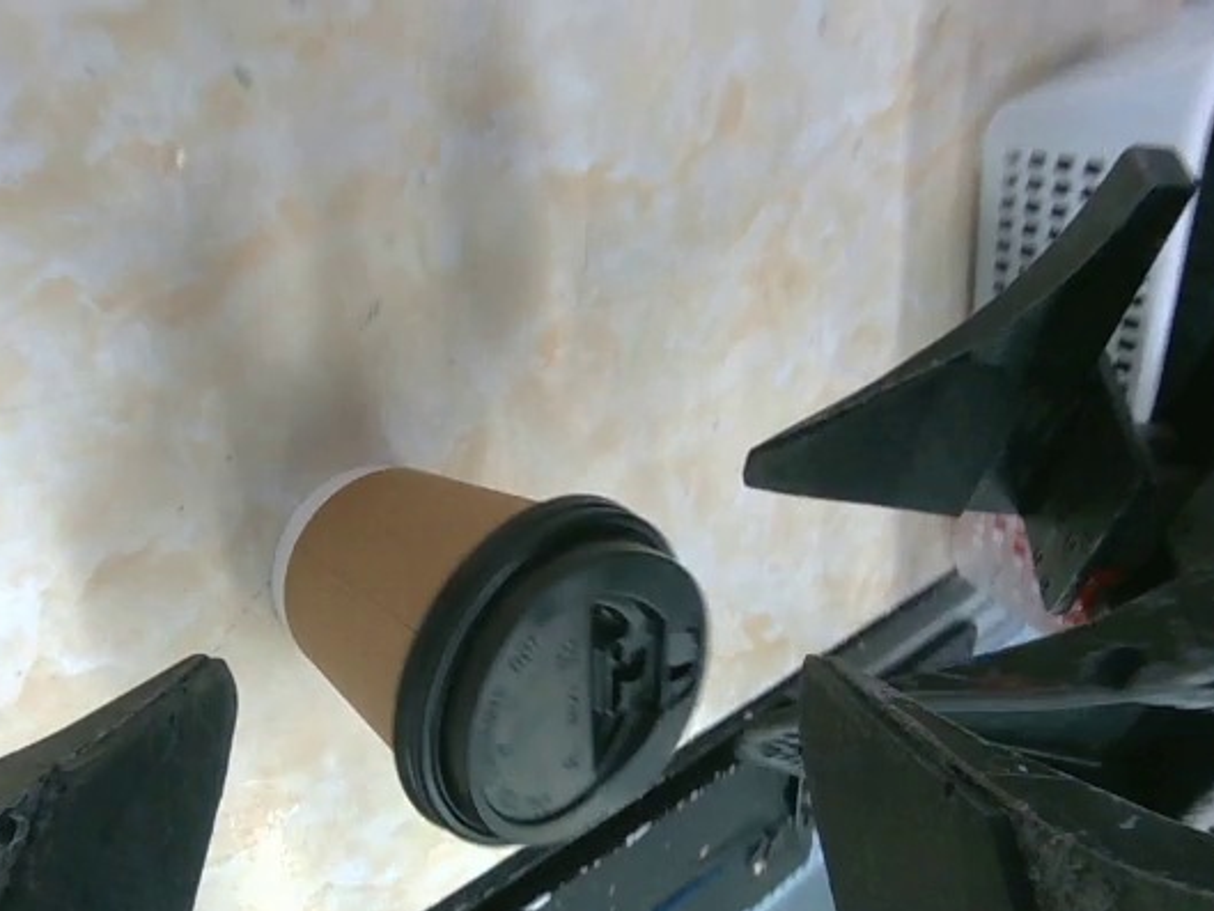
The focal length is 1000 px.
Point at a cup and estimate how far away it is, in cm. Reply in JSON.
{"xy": [492, 609], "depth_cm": 21.5}
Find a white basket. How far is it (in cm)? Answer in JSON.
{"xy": [1208, 69], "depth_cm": 36.9}
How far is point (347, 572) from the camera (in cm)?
25.3
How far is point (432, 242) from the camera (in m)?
0.29
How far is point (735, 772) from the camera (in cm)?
51.1
